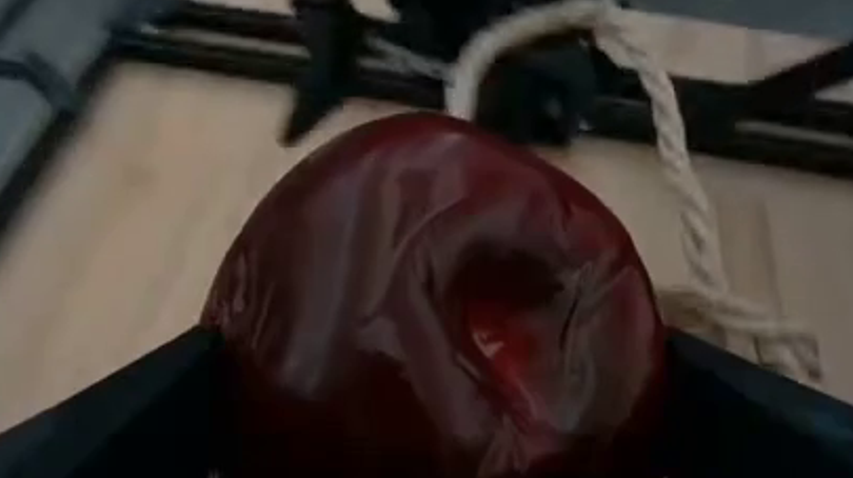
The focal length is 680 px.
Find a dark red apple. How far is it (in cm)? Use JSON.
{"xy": [441, 346], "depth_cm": 8.3}
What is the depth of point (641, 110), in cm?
54.5
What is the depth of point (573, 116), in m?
0.360
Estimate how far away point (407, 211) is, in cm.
8.9
